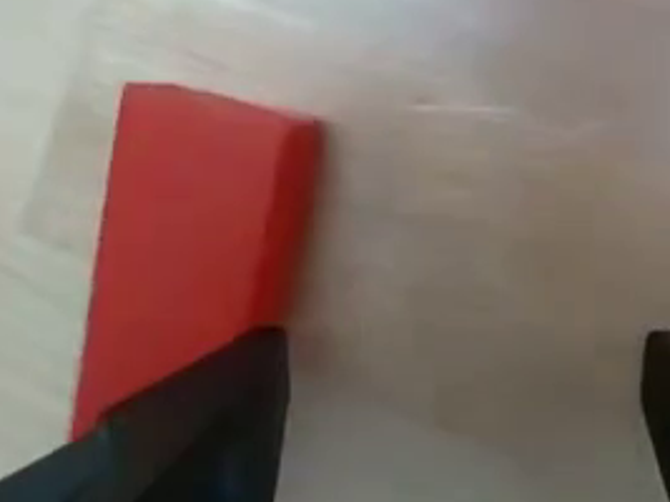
Depth comparison between point (99, 222) and point (658, 33): which is farther?

My answer is point (99, 222).

distance from camera to point (495, 21), in cm?

Estimated at 11.3 centimetres.

If you stretched a string from point (495, 21) straight to point (658, 33), how long would it be, in cm?

Roughly 2.3 centimetres in a straight line.

how far between point (447, 56) and point (99, 222)
Give it in cm.

6.1 centimetres or so.

Which one is closer up, point (653, 397) or point (56, 485)?

Point (56, 485), by the look of it.

What is the distance between the camera and point (116, 375), in cm?

12.2 centimetres.

